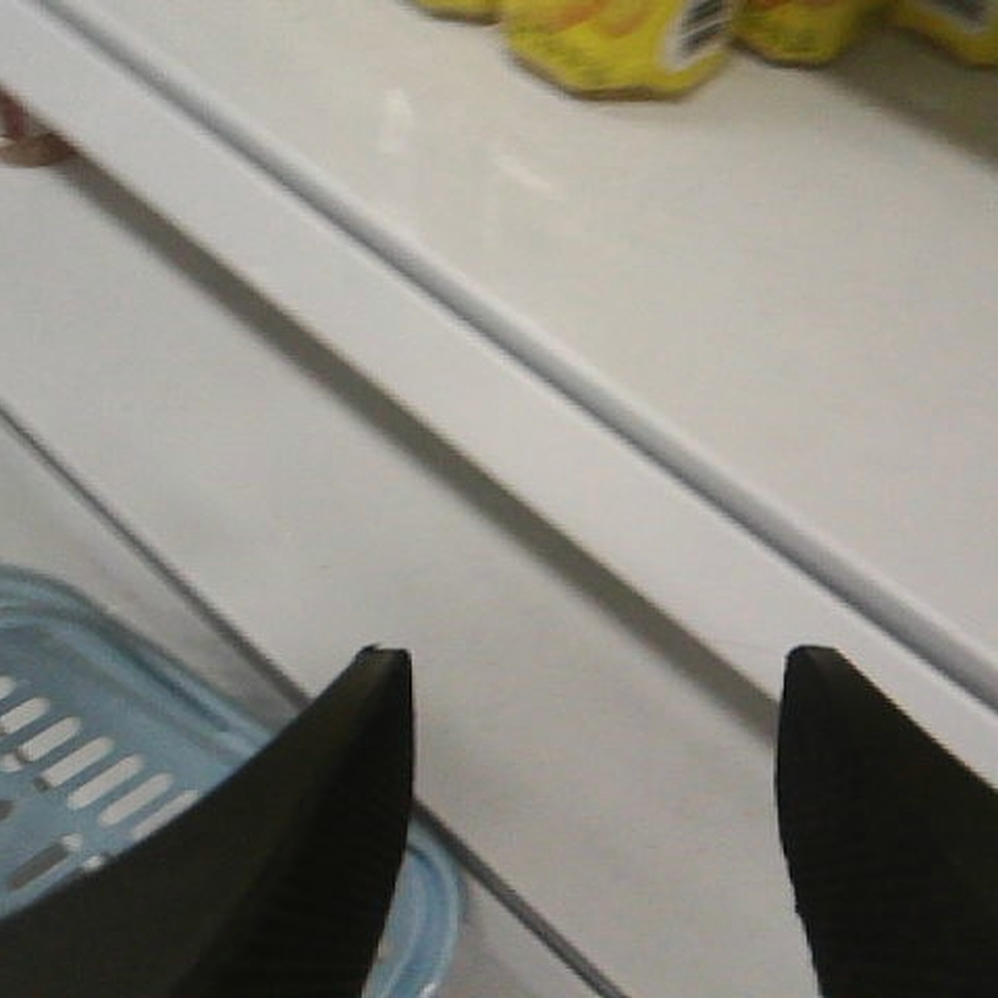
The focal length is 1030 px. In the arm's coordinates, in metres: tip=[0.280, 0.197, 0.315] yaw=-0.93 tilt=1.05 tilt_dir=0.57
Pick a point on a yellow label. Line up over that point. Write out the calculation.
Yellow label: at (595, 46)
Where the gripper would land: (537, 890)
Offset right in the picture ≈ 0.004 m
Offset up in the picture ≈ 0.225 m
Picture right, in the arm's axes = (cos(yaw), sin(yaw)) = (cos(-0.93), sin(-0.93)) = (0.598, -0.802)
Picture up, in the arm's axes = (-sin(yaw), cos(yaw)) = (0.802, 0.598)
Move = offset right × picture right + offset up × picture up = 0.004 × (0.598, -0.802) + 0.225 × (0.802, 0.598) = (0.183, 0.131) m
Target = tip + move = (0.280, 0.197) + (0.183, 0.131) = (0.463, 0.328) m
Length of the move = √(0.183² + 0.131²) = 0.225 m
Lined up to begin with (within 0.02 m)? 0.225 ≥ 0.02, so no
